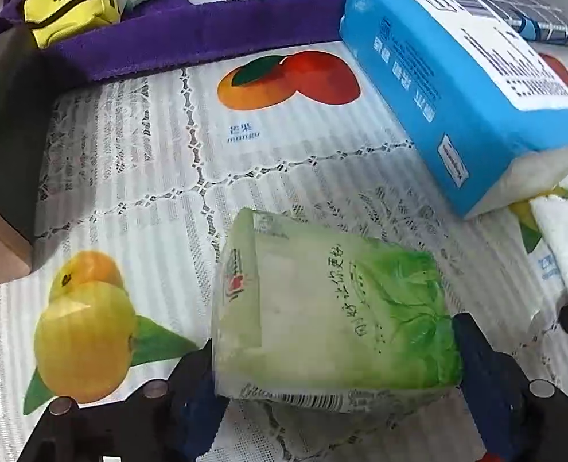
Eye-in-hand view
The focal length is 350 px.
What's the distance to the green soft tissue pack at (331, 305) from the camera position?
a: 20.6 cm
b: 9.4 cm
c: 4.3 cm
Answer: b: 9.4 cm
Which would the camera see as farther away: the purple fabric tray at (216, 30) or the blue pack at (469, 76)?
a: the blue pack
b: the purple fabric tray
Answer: b: the purple fabric tray
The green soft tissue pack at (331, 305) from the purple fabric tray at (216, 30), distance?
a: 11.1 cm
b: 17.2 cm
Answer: b: 17.2 cm
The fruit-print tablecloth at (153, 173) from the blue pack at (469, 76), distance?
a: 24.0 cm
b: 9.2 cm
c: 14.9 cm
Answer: c: 14.9 cm
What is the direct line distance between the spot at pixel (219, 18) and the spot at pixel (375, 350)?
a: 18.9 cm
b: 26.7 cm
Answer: a: 18.9 cm
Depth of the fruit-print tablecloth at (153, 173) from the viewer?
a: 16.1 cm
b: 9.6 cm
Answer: a: 16.1 cm
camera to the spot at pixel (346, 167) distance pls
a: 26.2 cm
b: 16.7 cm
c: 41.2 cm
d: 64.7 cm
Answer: b: 16.7 cm
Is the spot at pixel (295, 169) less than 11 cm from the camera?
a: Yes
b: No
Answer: b: No
